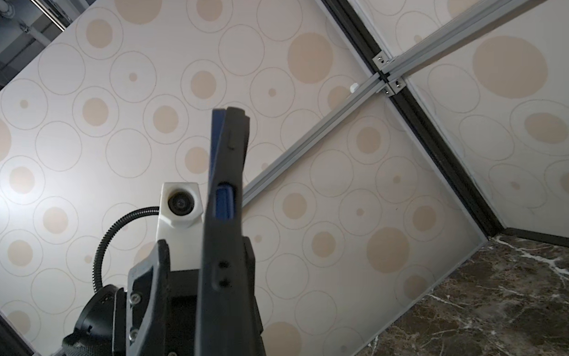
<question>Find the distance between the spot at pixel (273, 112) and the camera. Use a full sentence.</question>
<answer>In this image, the depth of the spot at pixel (273, 112) is roughly 73.5 cm.</answer>
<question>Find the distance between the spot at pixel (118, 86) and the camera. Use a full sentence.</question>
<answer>In this image, the depth of the spot at pixel (118, 86) is roughly 65.6 cm.</answer>
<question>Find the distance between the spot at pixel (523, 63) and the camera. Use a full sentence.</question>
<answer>In this image, the depth of the spot at pixel (523, 63) is roughly 55.2 cm.</answer>
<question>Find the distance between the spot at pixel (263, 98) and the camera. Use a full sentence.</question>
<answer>In this image, the depth of the spot at pixel (263, 98) is roughly 73.1 cm.</answer>
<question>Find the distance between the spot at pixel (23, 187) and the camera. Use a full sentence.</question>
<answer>In this image, the depth of the spot at pixel (23, 187) is roughly 60.3 cm.</answer>
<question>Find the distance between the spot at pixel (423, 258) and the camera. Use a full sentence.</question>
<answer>In this image, the depth of the spot at pixel (423, 258) is roughly 80.8 cm.</answer>
